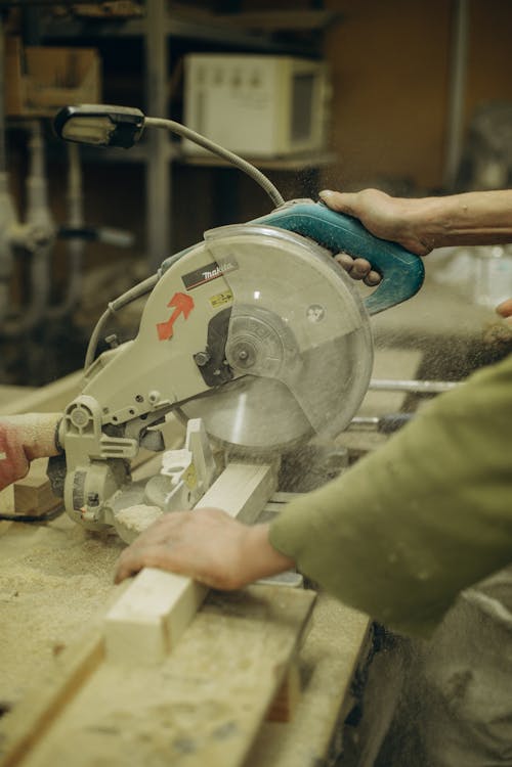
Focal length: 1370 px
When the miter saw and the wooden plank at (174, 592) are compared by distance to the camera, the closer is the wooden plank.
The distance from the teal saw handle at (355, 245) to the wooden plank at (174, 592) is 0.52 m.
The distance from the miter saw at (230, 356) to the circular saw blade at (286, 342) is 0.07 m.
